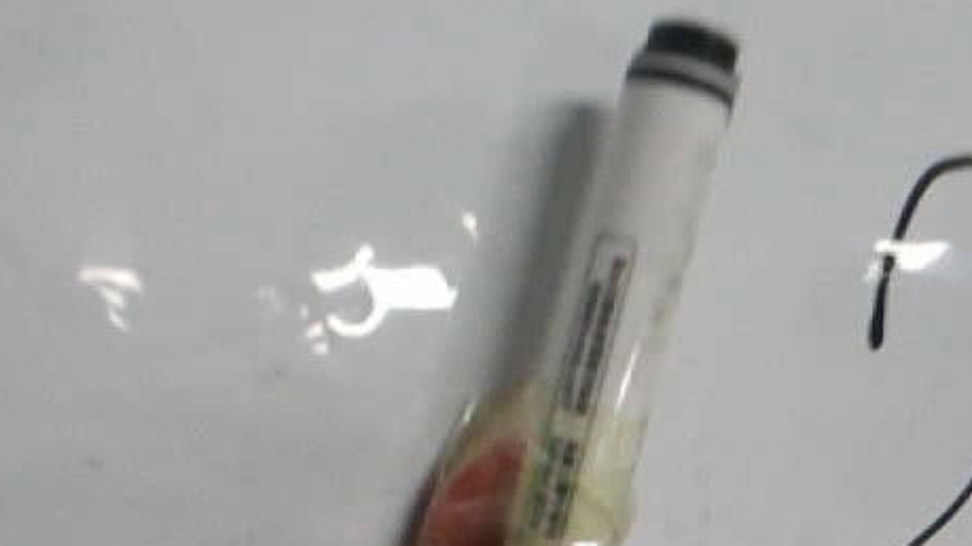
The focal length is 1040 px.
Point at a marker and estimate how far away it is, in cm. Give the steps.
Pixel: (630, 257)
Edges: (527, 457), (629, 483)
Size in pixels = sqrt((629 - 527)^2 + (483 - 457)^2) = 105 px
Actual size: about 1.5 cm
Distance from the camera = focal length * actual size / size in pixels = 1040 * 1.5 / 105 = 14.9 cm
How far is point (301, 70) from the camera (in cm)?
13.6
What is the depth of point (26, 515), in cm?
13.1
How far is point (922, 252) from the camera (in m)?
0.196
